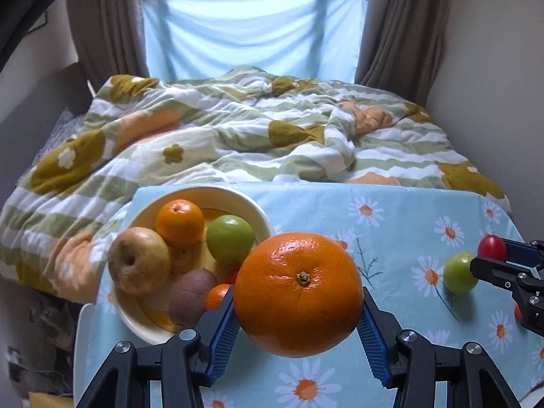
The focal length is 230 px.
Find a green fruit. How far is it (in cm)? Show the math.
Position in the image: (230, 239)
Opposite edges: (210, 253), (251, 227)
Span in pixels = √((251 - 210)² + (253 - 227)²) = 49 px
Actual span ≈ 5.0 cm
Depth = focal length × actual span / span in pixels = 230 × 5.0 / 49 = 23.5 cm
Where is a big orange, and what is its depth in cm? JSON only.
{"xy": [299, 294], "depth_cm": 8.1}
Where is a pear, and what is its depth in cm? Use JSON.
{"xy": [139, 260], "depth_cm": 18.4}
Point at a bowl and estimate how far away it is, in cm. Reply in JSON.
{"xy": [244, 200], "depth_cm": 26.9}
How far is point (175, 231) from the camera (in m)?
0.23
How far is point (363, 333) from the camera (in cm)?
9.3
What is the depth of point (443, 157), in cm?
69.1
